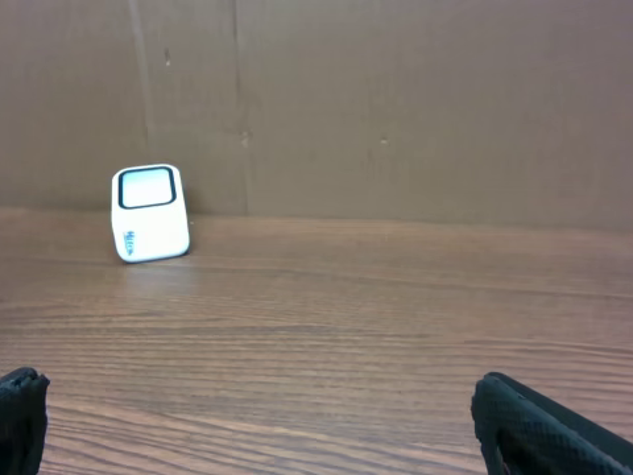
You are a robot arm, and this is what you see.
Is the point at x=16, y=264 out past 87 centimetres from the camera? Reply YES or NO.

NO

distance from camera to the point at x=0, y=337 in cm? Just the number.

37.9

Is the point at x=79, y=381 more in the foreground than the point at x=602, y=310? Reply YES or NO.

YES

